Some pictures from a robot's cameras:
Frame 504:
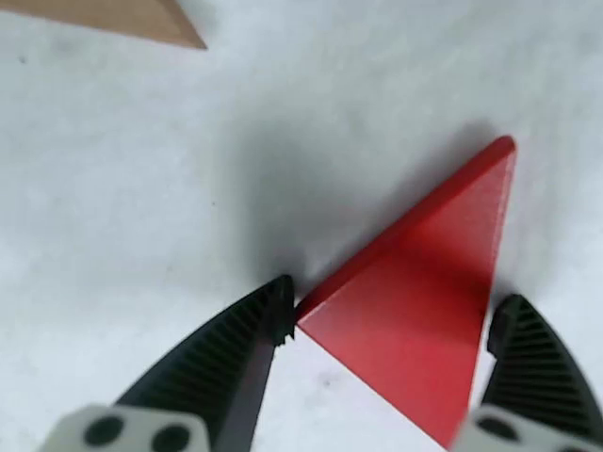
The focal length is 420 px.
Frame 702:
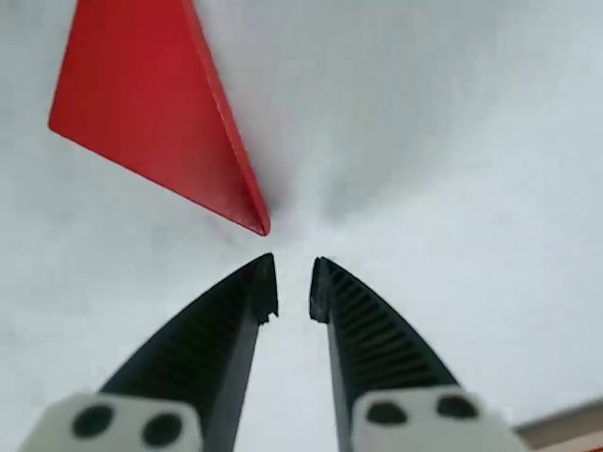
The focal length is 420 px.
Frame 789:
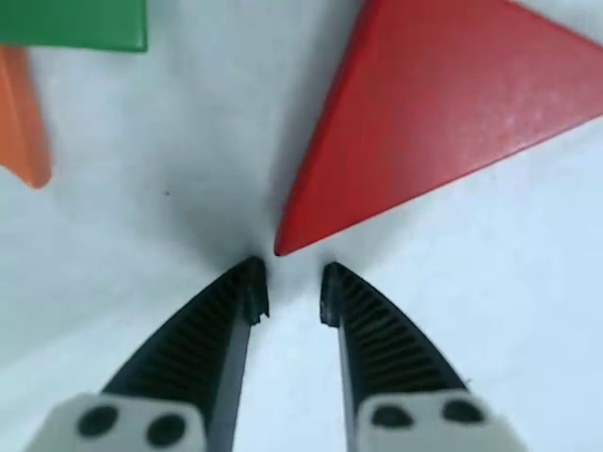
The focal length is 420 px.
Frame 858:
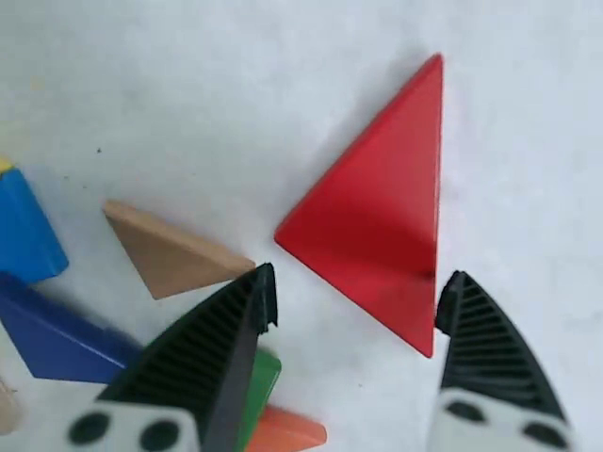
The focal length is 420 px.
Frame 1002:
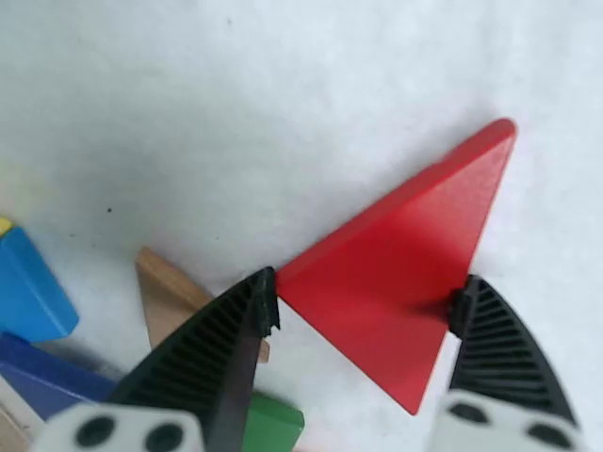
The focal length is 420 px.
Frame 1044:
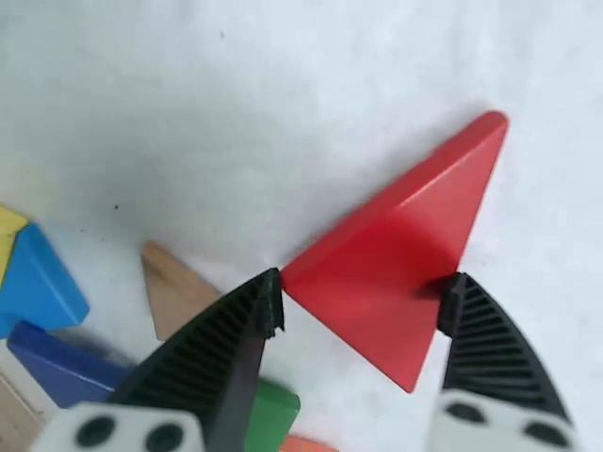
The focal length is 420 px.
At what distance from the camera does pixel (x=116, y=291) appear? Approximately 13.5 centimeters.
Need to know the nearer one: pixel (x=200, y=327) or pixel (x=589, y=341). Pixel (x=200, y=327).
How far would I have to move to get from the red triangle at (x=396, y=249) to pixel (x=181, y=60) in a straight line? Approximately 6.9 centimeters.
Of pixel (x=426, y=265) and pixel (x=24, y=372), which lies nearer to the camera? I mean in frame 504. Pixel (x=426, y=265).
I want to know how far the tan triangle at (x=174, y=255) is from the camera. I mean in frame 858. Approximately 13.4 centimeters.
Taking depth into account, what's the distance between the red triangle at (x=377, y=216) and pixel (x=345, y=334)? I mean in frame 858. Approximately 4.6 centimeters.
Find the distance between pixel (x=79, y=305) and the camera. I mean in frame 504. Approximately 14.2 centimeters.
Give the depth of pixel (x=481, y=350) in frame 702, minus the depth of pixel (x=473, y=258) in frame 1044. 5.1 centimeters.
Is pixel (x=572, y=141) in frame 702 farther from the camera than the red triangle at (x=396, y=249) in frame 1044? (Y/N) Y.
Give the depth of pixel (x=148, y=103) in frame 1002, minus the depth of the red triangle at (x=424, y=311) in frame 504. -3.5 centimeters.
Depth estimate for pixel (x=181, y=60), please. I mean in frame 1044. Approximately 9.8 centimeters.
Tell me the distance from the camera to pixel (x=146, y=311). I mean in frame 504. Approximately 14.3 centimeters.
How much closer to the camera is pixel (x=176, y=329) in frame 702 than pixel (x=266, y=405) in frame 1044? 5.1 centimeters.
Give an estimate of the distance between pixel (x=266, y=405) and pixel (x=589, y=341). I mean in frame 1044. Approximately 10.6 centimeters.
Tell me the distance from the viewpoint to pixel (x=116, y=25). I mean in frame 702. Approximately 11.7 centimeters.
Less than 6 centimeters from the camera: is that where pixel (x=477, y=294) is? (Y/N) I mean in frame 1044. N.
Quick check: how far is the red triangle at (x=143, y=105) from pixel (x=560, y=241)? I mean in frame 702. Approximately 14.4 centimeters.
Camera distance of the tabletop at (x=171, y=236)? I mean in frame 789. Approximately 11.7 centimeters.
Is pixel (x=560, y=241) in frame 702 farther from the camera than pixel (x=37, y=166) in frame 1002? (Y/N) Y.
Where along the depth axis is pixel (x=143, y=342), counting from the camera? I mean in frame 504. Approximately 14.7 centimeters.
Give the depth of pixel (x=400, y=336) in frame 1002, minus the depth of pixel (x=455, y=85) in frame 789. 2.8 centimeters.
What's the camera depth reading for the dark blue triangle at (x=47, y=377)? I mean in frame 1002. Approximately 12.1 centimeters.
